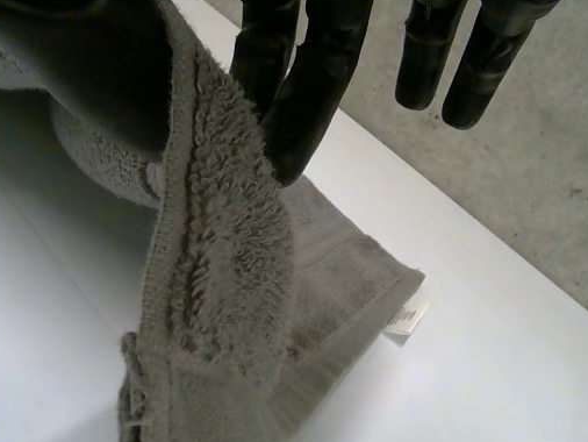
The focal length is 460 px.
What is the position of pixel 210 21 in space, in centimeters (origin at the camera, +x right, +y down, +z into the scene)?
(-13.9, -33.2, 76.3)

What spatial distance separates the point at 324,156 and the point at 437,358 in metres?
0.287

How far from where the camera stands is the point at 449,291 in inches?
18.29

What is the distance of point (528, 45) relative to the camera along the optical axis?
0.575 metres

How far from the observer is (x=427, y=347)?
375mm

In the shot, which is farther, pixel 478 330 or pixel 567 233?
pixel 567 233

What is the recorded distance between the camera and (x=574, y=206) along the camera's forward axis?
0.585m

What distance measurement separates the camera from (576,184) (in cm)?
57.8

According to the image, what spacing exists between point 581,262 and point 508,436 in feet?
1.147

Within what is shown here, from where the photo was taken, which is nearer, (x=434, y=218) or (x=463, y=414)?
(x=463, y=414)

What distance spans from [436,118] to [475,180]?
0.104 metres

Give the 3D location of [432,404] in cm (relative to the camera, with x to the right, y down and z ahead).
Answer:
(9.8, 13.0, 32.3)

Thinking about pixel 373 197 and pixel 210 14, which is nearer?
pixel 373 197

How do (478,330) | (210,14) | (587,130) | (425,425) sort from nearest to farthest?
(425,425) → (478,330) → (587,130) → (210,14)

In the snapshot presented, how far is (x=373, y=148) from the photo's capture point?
673mm

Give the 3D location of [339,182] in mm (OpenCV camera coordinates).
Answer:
(53, -45, 537)

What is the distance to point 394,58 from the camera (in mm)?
670

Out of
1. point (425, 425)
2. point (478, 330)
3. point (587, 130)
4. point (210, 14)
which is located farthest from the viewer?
point (210, 14)

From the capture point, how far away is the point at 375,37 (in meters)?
0.679

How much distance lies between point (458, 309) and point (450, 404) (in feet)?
0.426

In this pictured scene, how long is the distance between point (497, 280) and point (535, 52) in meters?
0.286

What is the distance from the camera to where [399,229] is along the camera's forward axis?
0.521m

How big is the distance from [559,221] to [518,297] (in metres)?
0.139
